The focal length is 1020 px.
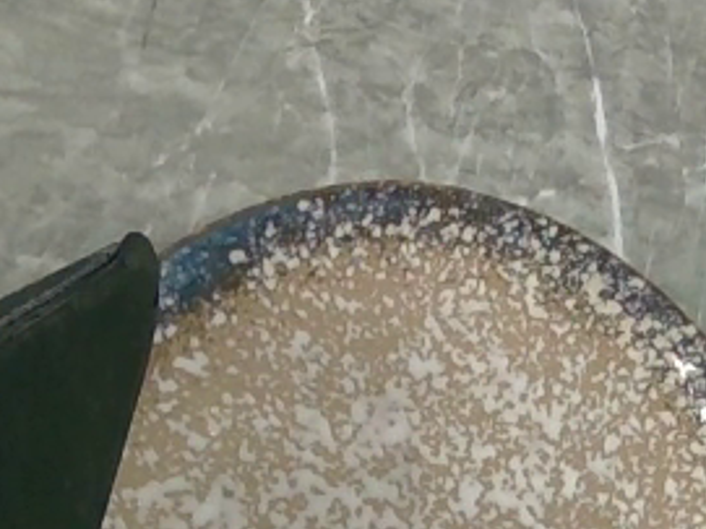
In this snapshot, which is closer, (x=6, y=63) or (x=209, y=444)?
(x=209, y=444)

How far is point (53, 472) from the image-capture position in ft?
0.405

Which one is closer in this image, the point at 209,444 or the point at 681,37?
the point at 209,444

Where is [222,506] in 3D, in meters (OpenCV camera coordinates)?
(-0.034, 0.064, 0.288)

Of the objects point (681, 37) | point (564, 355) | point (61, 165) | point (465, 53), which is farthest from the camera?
point (681, 37)

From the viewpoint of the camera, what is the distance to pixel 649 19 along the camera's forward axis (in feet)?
1.483

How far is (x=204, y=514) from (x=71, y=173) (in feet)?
0.351

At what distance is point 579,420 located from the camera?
0.346 m

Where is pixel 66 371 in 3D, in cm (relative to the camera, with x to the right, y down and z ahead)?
(-3.3, 1.2, 12.6)

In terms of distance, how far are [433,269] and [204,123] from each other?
0.089 meters

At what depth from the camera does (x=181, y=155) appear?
0.330 metres

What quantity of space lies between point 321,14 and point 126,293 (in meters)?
0.250

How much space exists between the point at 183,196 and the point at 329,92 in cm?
7.0

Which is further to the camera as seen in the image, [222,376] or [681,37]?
[681,37]

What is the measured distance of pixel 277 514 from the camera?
0.294 m

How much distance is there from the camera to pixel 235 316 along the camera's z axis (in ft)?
1.007

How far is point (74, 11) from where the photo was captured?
33.3 cm

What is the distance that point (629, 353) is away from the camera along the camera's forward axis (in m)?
0.361

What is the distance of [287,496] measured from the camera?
297mm

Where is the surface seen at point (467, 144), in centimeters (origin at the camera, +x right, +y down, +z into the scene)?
(4.3, -4.5, 38.0)

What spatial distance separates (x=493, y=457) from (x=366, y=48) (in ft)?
0.507

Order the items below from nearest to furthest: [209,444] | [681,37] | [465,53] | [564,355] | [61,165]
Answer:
[209,444], [61,165], [564,355], [465,53], [681,37]

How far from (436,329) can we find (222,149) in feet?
0.297
